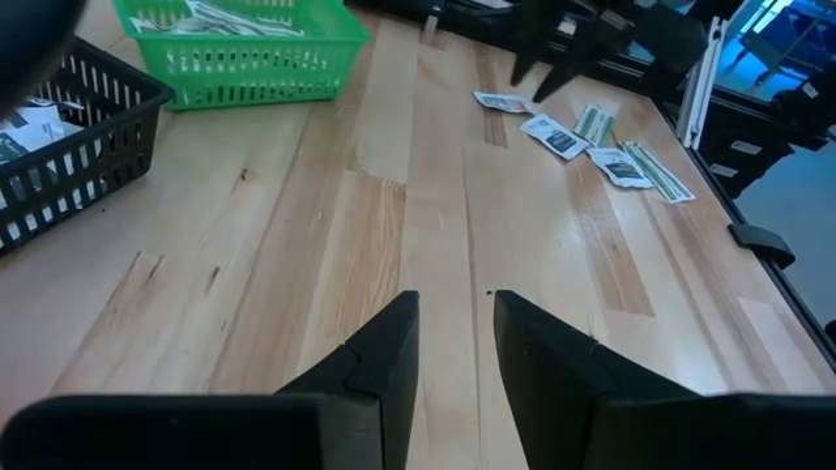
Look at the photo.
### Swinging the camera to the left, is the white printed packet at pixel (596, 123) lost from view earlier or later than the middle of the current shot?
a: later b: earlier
b

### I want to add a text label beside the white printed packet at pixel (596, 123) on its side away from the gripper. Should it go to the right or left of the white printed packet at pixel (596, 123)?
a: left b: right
b

